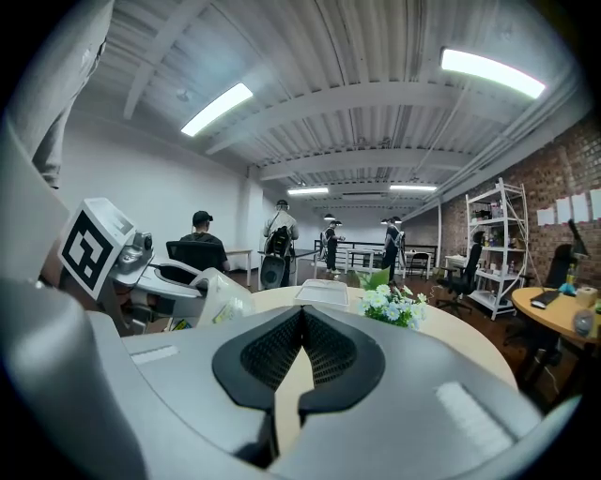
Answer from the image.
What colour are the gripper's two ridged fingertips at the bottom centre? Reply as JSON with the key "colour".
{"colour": "black"}

Tell me how far into the scene the spot at <225, 217> sits, measured from the camera. Use metres. Return JSON.
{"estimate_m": 3.18}

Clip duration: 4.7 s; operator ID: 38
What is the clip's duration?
The clip's duration is 4.7 s.

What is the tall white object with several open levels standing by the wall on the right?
It is a shelving unit.

Looking from the camera, how much further away is the spot at <192, 216> than the spot at <216, 114> in metres? Return JSON.
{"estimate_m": 1.24}

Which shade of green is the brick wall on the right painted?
It isn't green; the bricks are reddish-brown.

the depth at the spot seen at <223, 297> in metres? Return JSON.
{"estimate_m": 0.11}

